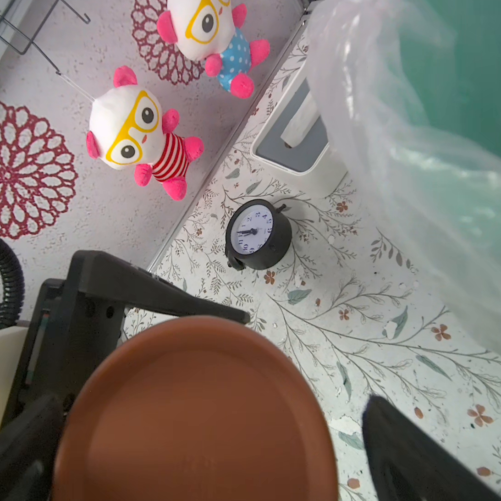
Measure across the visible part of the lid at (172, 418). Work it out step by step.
Actual size ≈ 6.9 cm
Edge pixels: (67, 418), (324, 418)
Apparent size = 324 - 67 = 257 px
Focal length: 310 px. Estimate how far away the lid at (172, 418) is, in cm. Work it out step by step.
Depth = focal length × actual size / apparent size = 310 × 6.9 / 257 = 8.3 cm
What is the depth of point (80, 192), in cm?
57.1
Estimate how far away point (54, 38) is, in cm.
45.9
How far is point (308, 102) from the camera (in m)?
0.380
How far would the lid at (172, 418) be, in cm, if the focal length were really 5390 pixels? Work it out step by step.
Depth = focal length × actual size / apparent size = 5390 × 6.9 / 257 = 144.7 cm
